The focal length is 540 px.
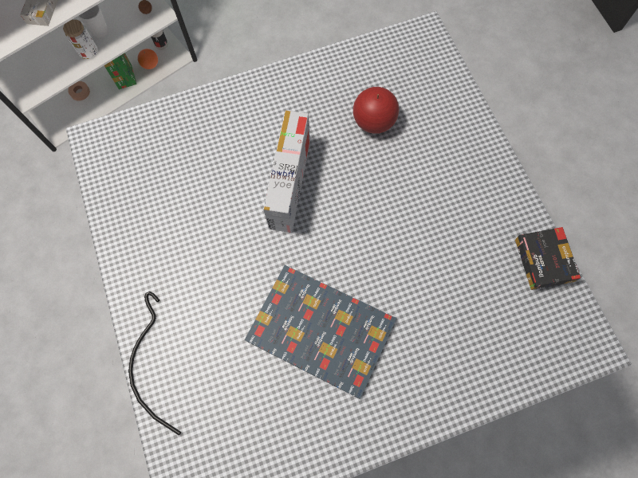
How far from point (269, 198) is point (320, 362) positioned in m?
0.262

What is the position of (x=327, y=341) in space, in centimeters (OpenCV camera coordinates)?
(1.3, 15.8, 83.4)

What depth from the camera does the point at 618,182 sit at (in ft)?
5.901

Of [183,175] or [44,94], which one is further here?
[44,94]

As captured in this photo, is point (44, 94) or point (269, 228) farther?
point (44, 94)

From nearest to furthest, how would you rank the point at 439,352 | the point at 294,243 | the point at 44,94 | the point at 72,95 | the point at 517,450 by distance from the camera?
the point at 439,352 < the point at 294,243 < the point at 517,450 < the point at 44,94 < the point at 72,95

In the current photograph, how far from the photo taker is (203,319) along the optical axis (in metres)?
0.858

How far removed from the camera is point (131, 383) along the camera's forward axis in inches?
32.35

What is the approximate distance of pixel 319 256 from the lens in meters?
0.890

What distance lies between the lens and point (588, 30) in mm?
2003

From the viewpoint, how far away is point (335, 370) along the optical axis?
32.25 inches

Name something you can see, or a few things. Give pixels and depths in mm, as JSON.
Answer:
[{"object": "book", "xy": [321, 331], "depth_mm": 839}, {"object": "box", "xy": [547, 258], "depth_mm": 854}]

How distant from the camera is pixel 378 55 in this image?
101.9cm

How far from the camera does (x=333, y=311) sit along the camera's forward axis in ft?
2.787

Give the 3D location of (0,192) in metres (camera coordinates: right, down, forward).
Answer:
(-1.077, -0.158, 1.828)

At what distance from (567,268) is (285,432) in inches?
19.82

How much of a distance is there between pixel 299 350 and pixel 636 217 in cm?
142.8

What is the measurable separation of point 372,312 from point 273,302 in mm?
157
